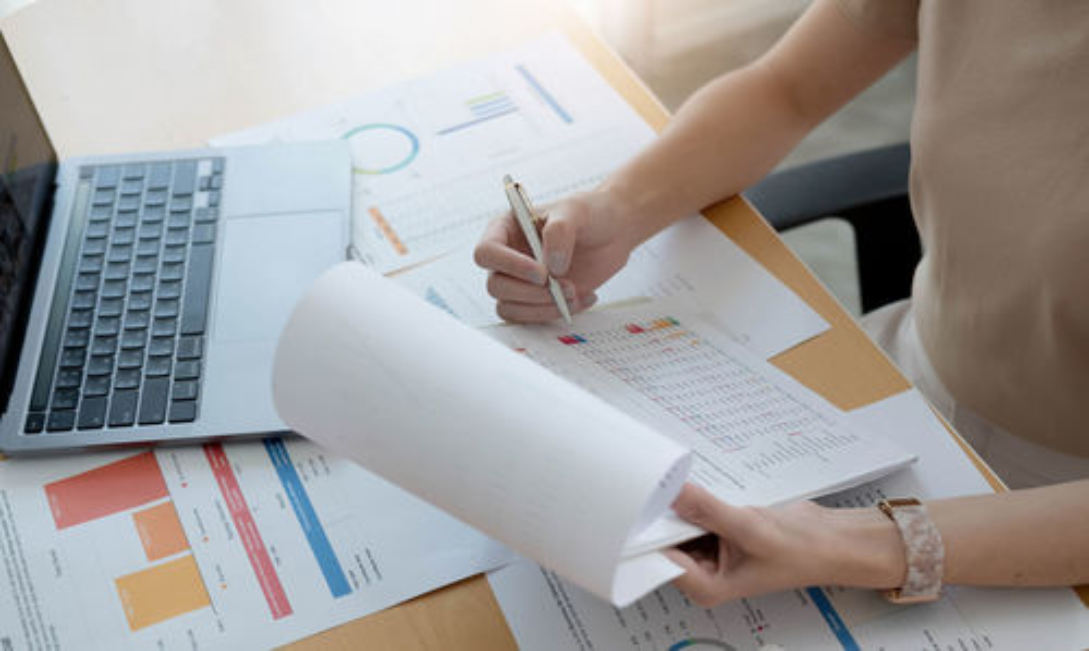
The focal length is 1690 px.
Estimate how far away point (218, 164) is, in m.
1.075
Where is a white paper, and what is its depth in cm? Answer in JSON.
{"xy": [469, 146], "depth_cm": 111.0}
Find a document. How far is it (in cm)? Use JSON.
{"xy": [556, 427], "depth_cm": 77.0}
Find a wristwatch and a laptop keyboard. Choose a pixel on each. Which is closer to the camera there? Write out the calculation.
Wristwatch: at (915, 551), depth: about 84.5 cm
Laptop keyboard: at (131, 299), depth: about 98.5 cm
Depths: 84.5 < 98.5
Closer: wristwatch
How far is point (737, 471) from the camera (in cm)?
86.4
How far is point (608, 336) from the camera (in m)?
0.956
